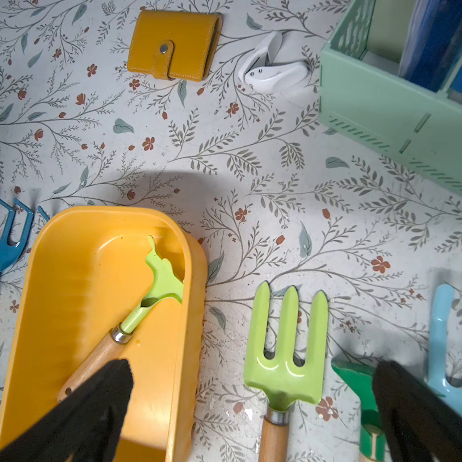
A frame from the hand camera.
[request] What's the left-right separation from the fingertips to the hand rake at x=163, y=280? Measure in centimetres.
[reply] 10 centimetres left.
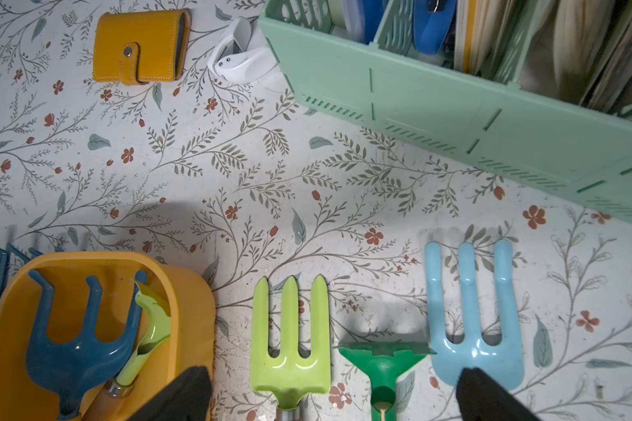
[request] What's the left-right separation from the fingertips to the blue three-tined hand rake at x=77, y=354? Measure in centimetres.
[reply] 24 centimetres left.
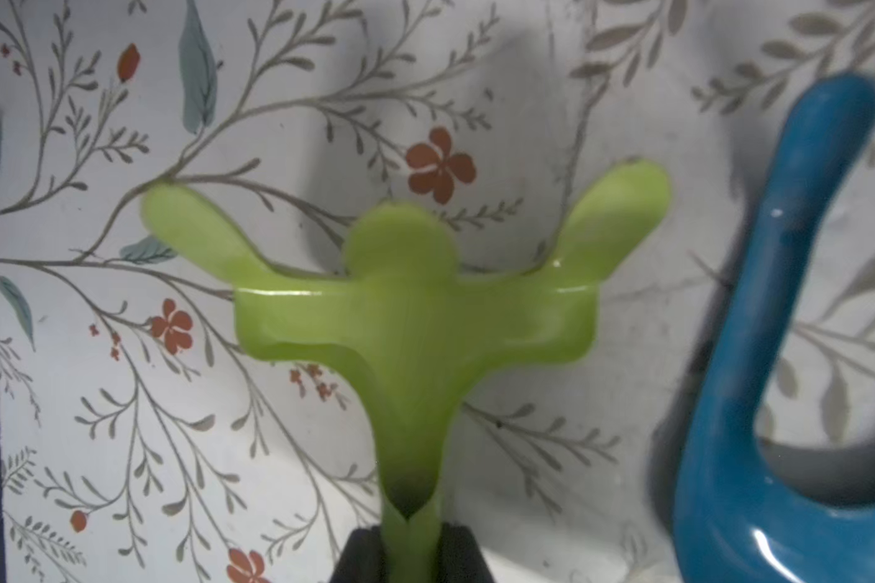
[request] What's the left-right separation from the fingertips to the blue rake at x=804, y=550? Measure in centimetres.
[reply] 7 centimetres right.
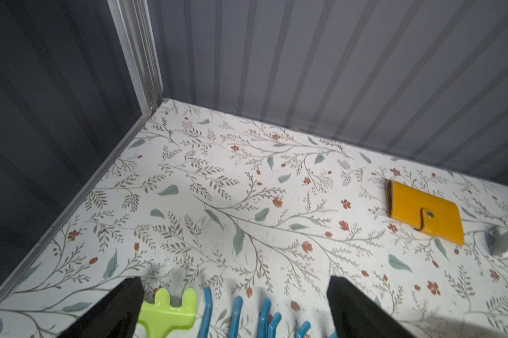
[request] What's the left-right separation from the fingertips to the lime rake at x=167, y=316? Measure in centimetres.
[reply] 7 centimetres left.
